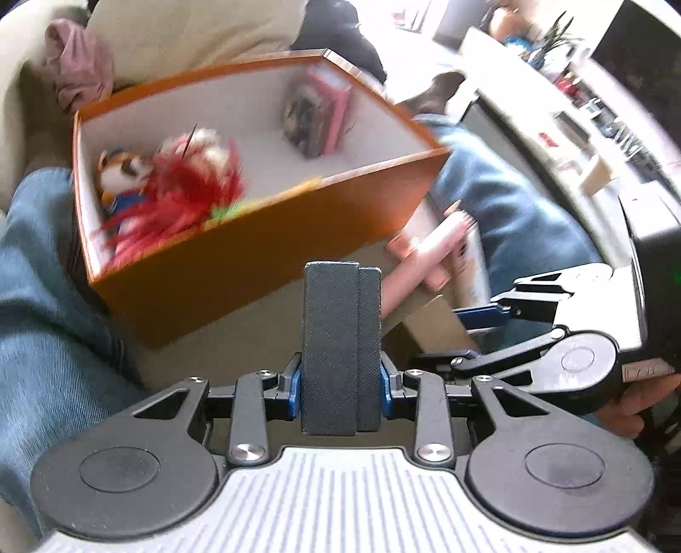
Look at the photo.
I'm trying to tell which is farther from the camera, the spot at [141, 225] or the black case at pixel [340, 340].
spot at [141, 225]
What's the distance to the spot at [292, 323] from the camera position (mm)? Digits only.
282
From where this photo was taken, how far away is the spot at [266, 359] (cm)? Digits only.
26.3
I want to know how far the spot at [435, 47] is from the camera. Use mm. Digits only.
2023
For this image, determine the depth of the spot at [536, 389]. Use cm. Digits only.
12.6
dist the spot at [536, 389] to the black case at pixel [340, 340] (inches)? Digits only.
3.8
